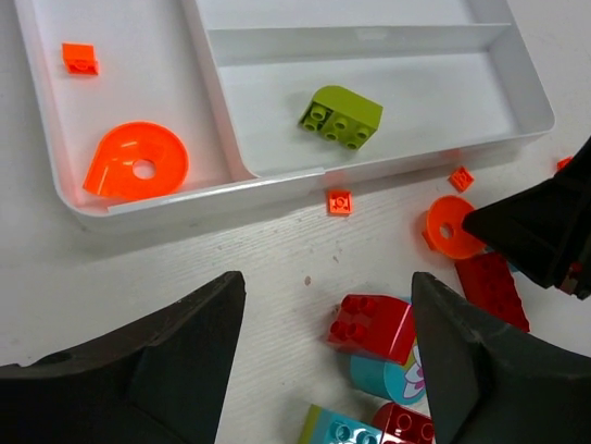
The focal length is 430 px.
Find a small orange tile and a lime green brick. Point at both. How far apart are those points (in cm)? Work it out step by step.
Small orange tile: at (77, 58), depth ≈ 23.8 cm
Lime green brick: at (340, 116), depth ≈ 27.4 cm
Offset across the image ≈ 15.0 cm
Depth offset = 27.4 − 23.8 = 3.6 cm
Straight-line distance = √(offset across the image² + depth offset²) = √(15.0² + 3.6²) = 15.4 cm
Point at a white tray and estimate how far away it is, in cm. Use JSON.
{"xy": [511, 71], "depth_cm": 37.2}
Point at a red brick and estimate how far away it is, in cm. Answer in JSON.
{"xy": [373, 324], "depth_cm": 22.9}
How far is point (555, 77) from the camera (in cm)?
41.8
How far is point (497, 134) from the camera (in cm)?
36.7
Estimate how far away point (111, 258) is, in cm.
23.4
